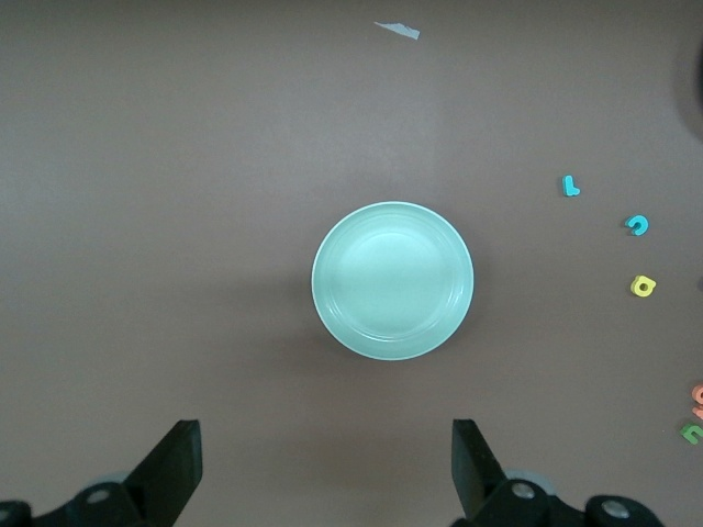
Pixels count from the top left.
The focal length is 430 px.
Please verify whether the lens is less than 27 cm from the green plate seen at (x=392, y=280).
No.
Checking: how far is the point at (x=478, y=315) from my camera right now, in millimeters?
Approx. 555 mm.
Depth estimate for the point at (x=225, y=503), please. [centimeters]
Approx. 59.4 cm.
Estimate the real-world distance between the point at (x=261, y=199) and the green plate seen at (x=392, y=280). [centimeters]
Approx. 19.3 cm.
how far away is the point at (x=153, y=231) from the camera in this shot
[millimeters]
Approx. 537 mm.
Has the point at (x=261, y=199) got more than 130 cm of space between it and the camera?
No.
